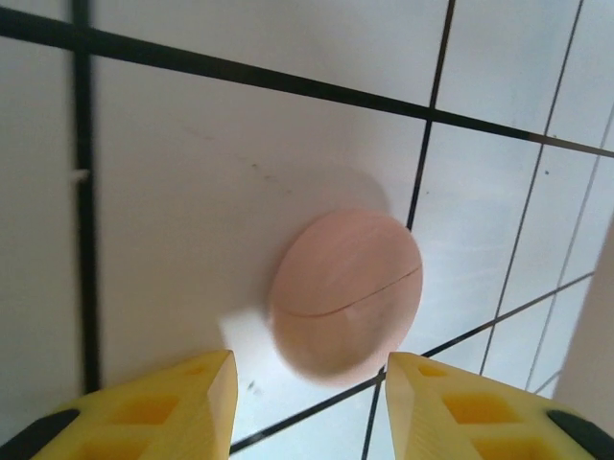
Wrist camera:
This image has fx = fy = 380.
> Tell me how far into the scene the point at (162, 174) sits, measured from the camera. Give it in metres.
0.075 m.
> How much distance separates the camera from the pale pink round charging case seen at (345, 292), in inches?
3.5 in.
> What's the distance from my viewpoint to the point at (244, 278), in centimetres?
9.4 cm.
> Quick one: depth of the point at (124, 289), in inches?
3.0 in.
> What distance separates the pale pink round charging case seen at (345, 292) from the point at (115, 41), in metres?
0.068 m.
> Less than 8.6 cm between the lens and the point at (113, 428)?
Yes.
